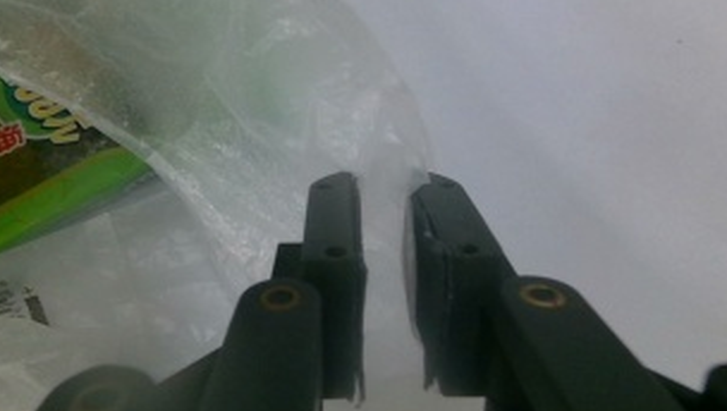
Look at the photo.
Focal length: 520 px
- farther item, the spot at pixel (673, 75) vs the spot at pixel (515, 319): The spot at pixel (673, 75).
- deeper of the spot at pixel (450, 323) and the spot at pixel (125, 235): The spot at pixel (125, 235).
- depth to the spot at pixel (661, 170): 17.8 cm.
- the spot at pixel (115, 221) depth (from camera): 17.1 cm.
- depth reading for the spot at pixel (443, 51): 19.4 cm.
